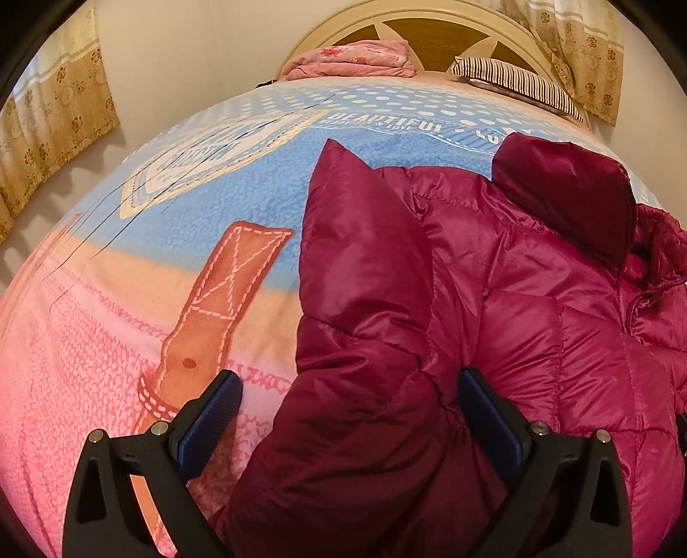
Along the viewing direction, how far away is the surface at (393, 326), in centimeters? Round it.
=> About 7 cm from the camera.
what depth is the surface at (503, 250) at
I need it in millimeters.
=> It's roughly 109 mm from the lens.
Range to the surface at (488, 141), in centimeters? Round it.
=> Depth: 27 cm.
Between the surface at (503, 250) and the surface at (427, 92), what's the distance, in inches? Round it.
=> It's about 26 in.
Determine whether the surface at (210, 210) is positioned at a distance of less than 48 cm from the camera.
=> Yes
